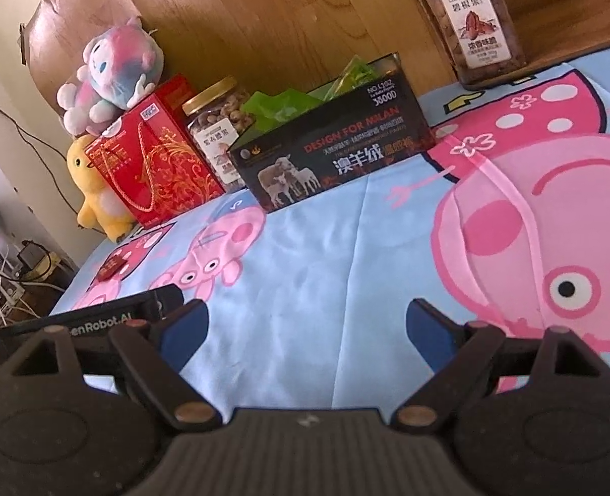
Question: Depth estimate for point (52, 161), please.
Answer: 79.2 cm.

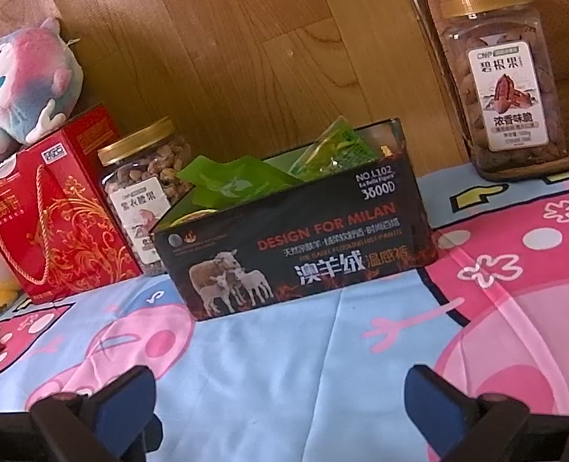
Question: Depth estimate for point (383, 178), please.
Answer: 30.6 cm.

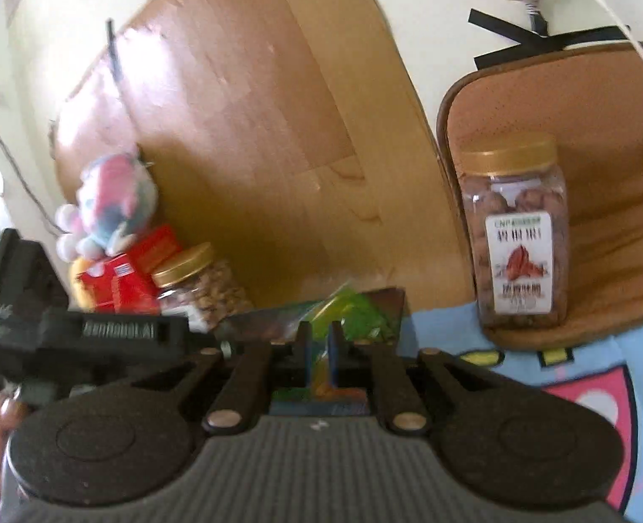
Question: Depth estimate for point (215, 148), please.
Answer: 40.1 cm.

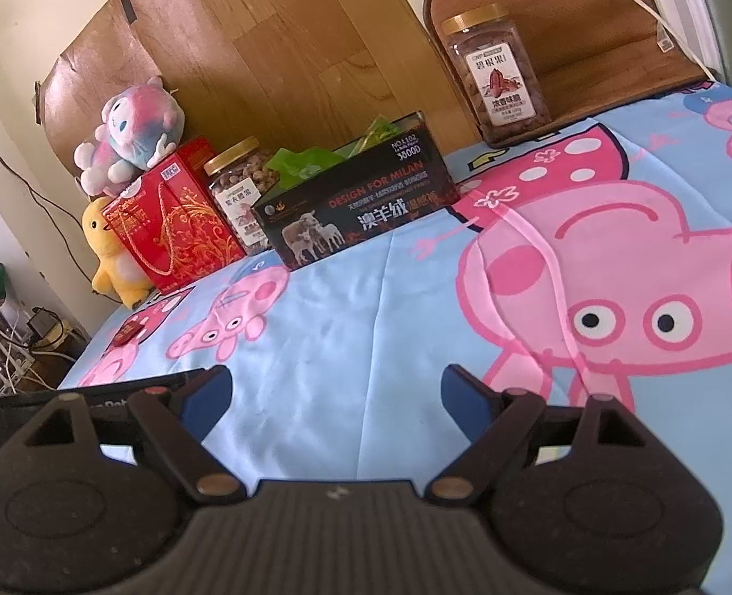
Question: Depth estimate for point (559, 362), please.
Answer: 18.3 cm.

